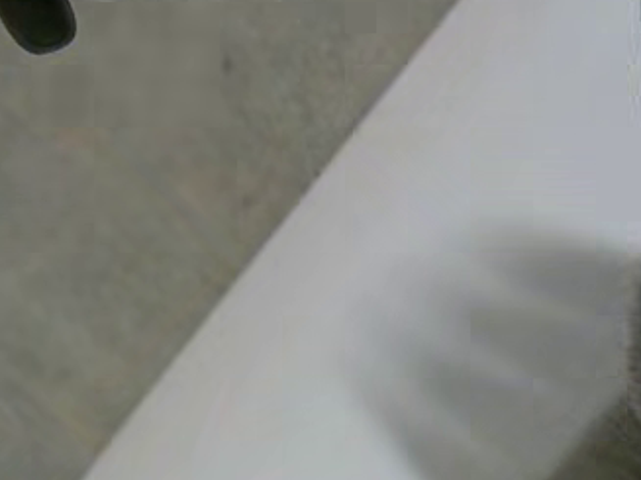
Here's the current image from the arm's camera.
Calculate the distance from pixel (457, 259) to pixel (402, 210). Use millimeters. No need to be exact. 77 mm
I want to know how far pixel (402, 210) is from the camera. Use millimeters. No need to be exact. 426 mm
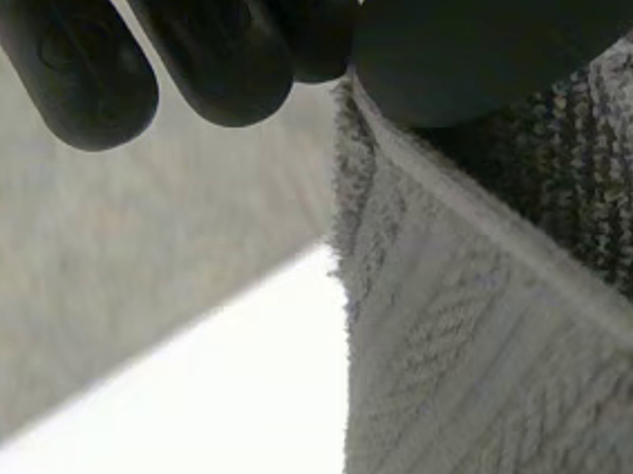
Calculate the distance from pixel (189, 213) to pixel (242, 356). Use millimeters. No need to be exact. 138 mm
I want to know how far pixel (300, 162) is from the camera. Use millimeters. No need to be exact. 770 mm
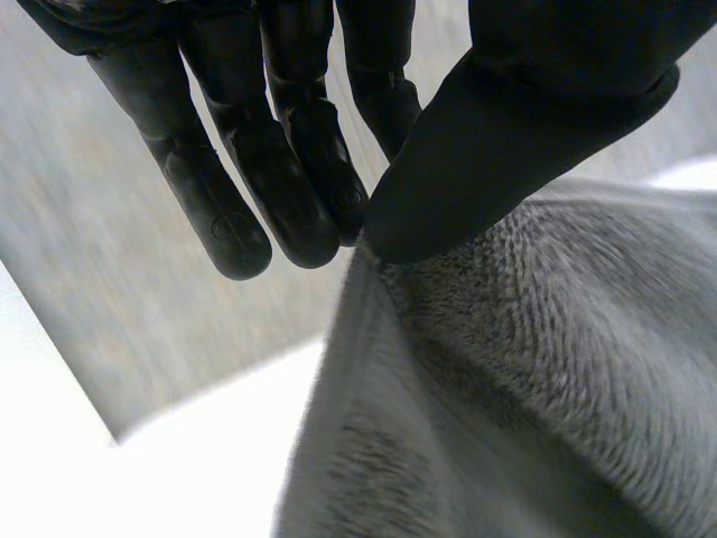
Calculate the distance from pixel (223, 367) to pixel (18, 259). Use millimeters. No need to be exact. 336 mm
I want to know how far pixel (18, 259) is from the camera. Use millimeters. No need to be exact. 631 mm
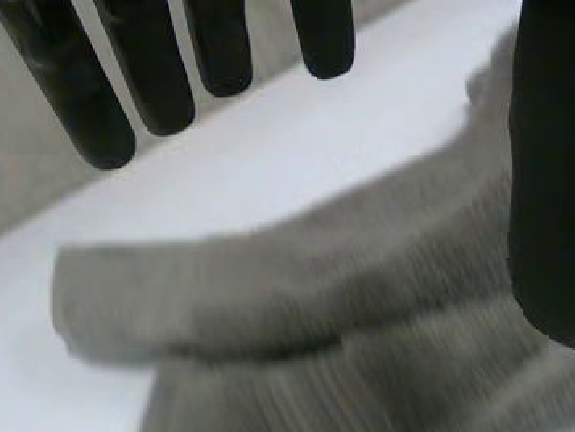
Calculate the distance from pixel (31, 223) to pixel (29, 229). Use millimeters. No need to be exact. 13 mm
I want to know how far pixel (464, 68) is from the camera. Use millimeters. No need to be exact. 533 mm
